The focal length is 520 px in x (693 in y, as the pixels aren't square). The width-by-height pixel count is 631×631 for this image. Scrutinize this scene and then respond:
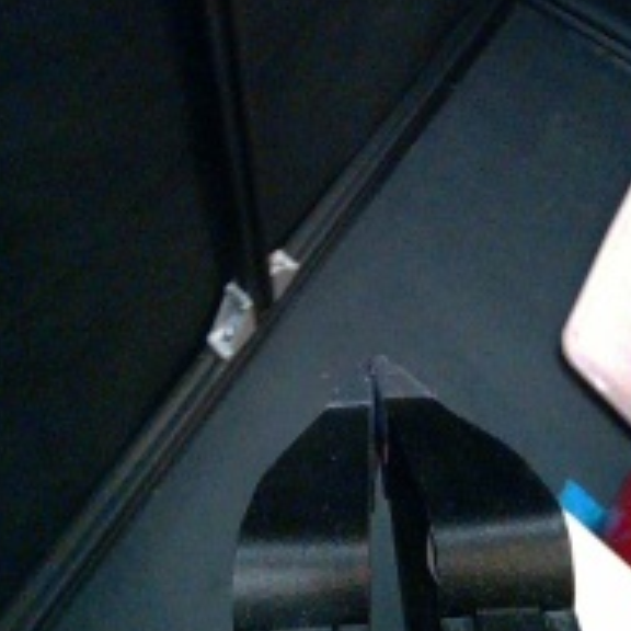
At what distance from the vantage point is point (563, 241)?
0.43 metres

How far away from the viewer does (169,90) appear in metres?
0.25

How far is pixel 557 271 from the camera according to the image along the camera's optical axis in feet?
1.38

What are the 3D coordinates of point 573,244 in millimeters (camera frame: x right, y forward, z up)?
(225, 431, 46)

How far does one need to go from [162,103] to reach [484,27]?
41.2 centimetres

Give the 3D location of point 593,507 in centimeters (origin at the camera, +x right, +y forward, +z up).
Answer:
(19.2, 34.1, -10.0)

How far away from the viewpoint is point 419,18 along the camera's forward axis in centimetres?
43.0

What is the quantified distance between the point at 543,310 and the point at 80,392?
1.103 ft

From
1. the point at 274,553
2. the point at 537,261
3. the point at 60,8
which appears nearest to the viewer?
the point at 274,553

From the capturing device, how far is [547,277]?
417 mm

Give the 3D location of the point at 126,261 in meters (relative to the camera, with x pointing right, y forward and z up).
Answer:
(-0.099, 0.277, 0.022)

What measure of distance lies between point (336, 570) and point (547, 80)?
0.55 m

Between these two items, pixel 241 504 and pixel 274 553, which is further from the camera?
pixel 241 504

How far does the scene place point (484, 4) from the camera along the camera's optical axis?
527 mm

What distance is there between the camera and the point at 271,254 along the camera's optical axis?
0.39m

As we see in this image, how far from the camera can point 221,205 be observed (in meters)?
0.32

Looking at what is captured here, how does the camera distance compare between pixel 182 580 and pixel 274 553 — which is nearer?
pixel 274 553

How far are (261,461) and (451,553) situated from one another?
0.29m

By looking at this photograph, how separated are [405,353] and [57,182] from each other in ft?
0.82

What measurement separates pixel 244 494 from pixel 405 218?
219mm

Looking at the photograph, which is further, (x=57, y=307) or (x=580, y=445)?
(x=580, y=445)

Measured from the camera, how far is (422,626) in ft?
0.33

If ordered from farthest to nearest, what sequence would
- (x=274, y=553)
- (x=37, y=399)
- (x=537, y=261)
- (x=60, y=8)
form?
(x=537, y=261) → (x=37, y=399) → (x=60, y=8) → (x=274, y=553)
